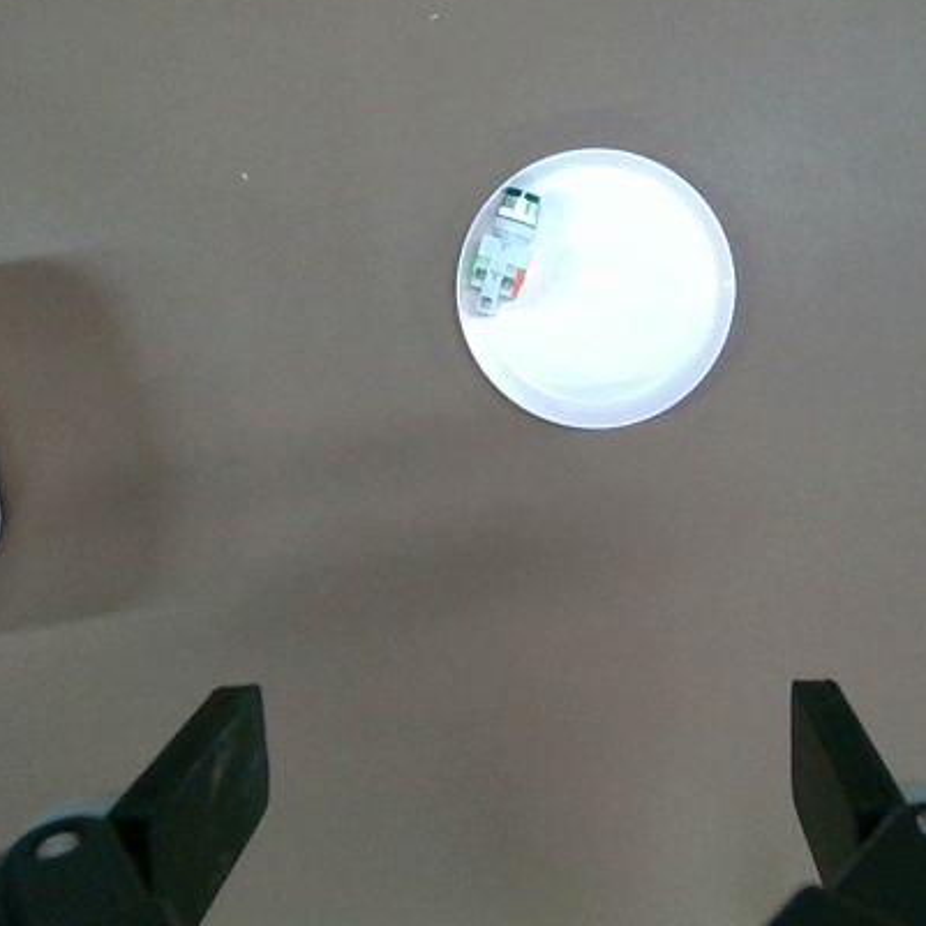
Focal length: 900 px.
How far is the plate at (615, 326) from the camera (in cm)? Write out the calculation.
Real size ≈ 18.5 cm
Edge pixels: (498, 387), (694, 191)
Apparent size = √((694 − 498)² + (387 − 191)²) = 277 px
Distance from the camera = focal length × real size ÷ apparent size = 900 × 18.5 ÷ 277 = 60.1 cm
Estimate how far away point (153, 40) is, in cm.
59.7
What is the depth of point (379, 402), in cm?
61.8
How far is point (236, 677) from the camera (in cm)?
63.8
